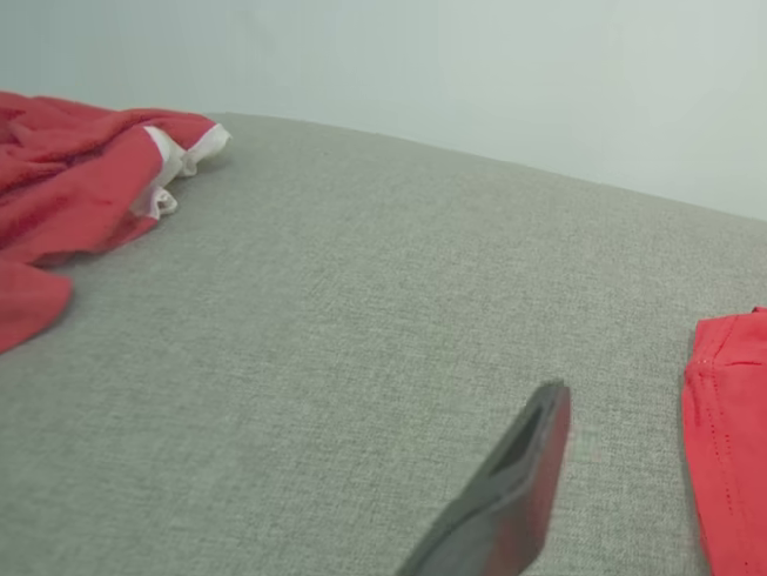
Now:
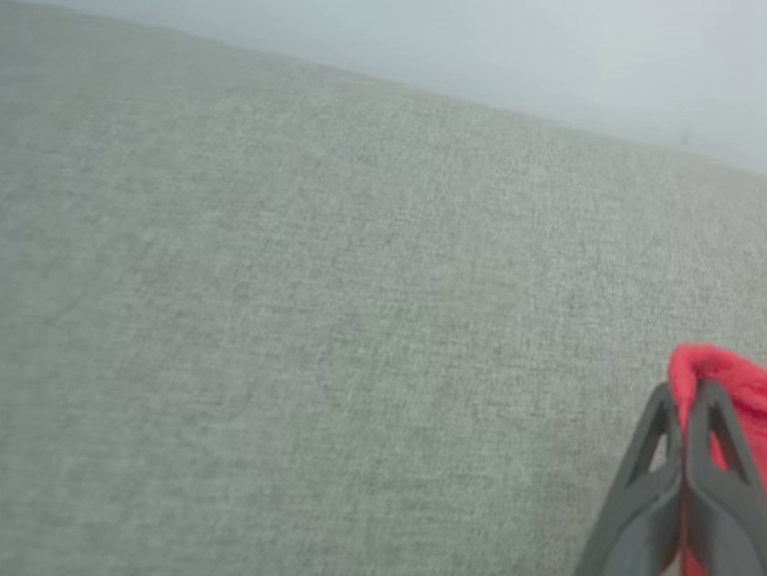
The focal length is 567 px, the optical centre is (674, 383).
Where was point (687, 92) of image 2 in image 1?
[715, 194]
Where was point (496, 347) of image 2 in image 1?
[618, 245]
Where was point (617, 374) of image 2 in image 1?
[675, 259]
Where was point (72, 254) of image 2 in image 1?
[436, 201]
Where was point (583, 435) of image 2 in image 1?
[660, 273]
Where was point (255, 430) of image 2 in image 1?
[522, 253]
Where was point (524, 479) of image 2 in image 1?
[634, 280]
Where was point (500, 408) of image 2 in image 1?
[622, 261]
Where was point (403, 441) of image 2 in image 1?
[582, 264]
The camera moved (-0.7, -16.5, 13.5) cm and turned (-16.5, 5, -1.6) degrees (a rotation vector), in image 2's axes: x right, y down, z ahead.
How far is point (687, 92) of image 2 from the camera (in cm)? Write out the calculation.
In image 1: (715, 194)
Lens distortion: small
With the camera's turn undone = (715, 194) rotated by (16.5, -5, 1.6) degrees = (676, -11)
Parallax in y = -11 - 92 = -103 px
Pixels from centre = -11 - 383 = -394 px
Depth = (focal length · move down - pixels from centre · move ahead) / parallax = (567 · (-16.5) - (-394) · 13.5) / (-103) = (-9355.5 - (-5319)) / (-103) = -4036.5 / (-103) = 39.2 cm
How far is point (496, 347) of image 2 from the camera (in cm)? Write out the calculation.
In image 1: (618, 245)
Lens distortion: small
With the camera's turn undone = (618, 245) rotated by (16.5, -5, 1.6) degrees = (564, 47)
Parallax in y = 47 - 347 = -300 px
Pixels from centre = 47 - 383 = -336 px
Depth = (focal length · move down - pixels from centre · move ahead) / parallax = (567 · (-16.5) - (-336) · 13.5) / (-300) = (-9355.5 - (-4536)) / (-300) = -4819.5 / (-300) = 16.1 cm
